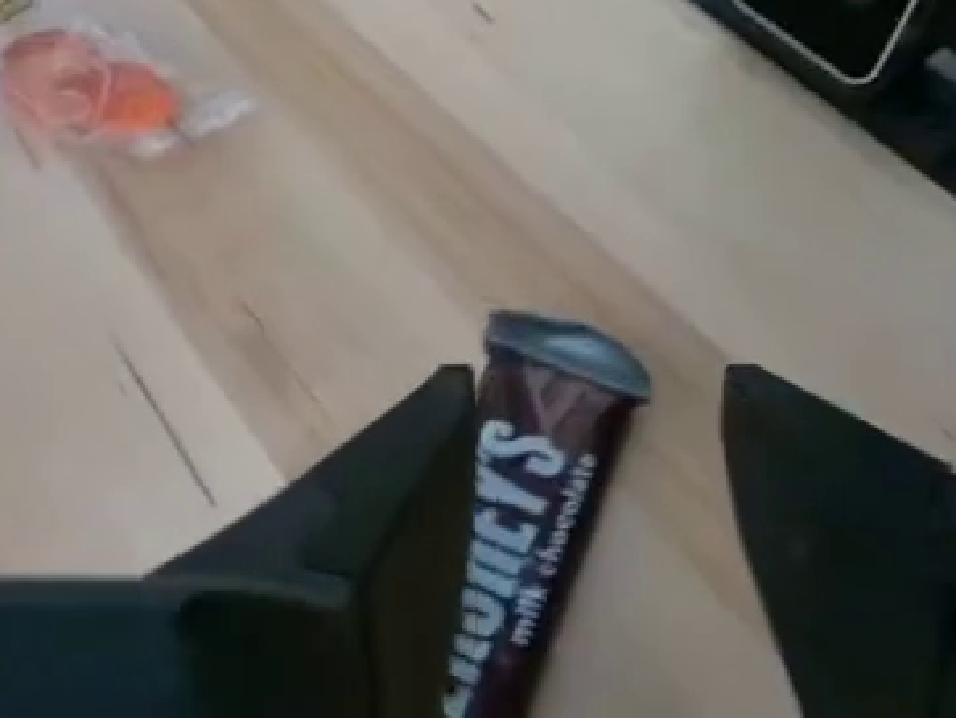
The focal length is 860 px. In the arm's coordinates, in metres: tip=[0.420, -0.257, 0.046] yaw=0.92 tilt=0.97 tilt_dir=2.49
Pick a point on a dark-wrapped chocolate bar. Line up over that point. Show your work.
Dark-wrapped chocolate bar: at (561, 389)
Going straight down, the gripper lands at: (588, 498)
Error right in the image ≈ -0.004 m
Error up in the image ≈ 0.018 m
Image right, in the arm's axes = (cos(yaw), sin(yaw)) = (cos(0.92), sin(0.92)) = (0.606, 0.796)
Image up, in the arm's axes = (-sin(yaw), cos(yaw)) = (-0.796, 0.606)
Move = error right × image right + error up × image up = -0.004 × (0.606, 0.796) + 0.018 × (-0.796, 0.606) = (-0.017, 0.008) m
New position = tip + move = (0.420, -0.257) + (-0.017, 0.008) = (0.403, -0.249) m
Length of the move = √((-0.017)² + 0.008²) = 0.019 m
Lined up before the move (within 0.02 m)? 0.019 < 0.02, so yes
